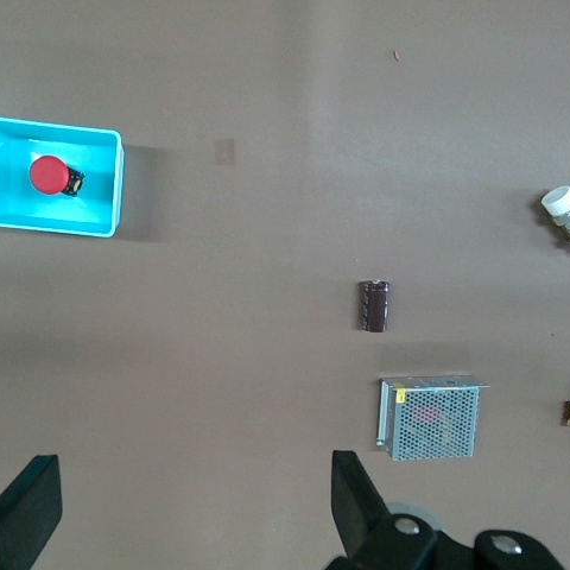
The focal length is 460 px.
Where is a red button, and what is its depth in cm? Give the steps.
Position in the image: (49, 172)
Edges: (30, 175), (68, 175)
Span in pixels = 68 - 30 = 38 px
Physical span ≈ 3.7 cm
Distance from the camera = focal length × physical span / span in pixels = 460 × 3.7 / 38 = 44.8 cm
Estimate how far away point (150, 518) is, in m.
0.621
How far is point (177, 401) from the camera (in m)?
0.593
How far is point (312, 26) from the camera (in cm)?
52.4
